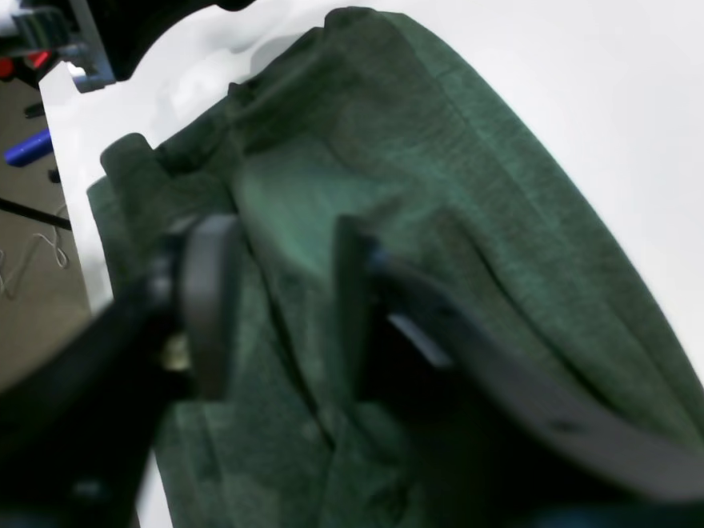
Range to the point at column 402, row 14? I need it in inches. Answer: Maybe 8.3 in.
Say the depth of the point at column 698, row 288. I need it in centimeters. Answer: 15.5 cm or so.
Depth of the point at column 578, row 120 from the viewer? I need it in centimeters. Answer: That's 17.8 cm.
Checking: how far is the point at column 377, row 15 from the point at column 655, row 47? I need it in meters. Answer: Roughly 0.113 m.
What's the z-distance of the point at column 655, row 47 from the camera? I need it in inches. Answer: The depth is 6.9 in.
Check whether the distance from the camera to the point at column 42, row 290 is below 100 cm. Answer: no
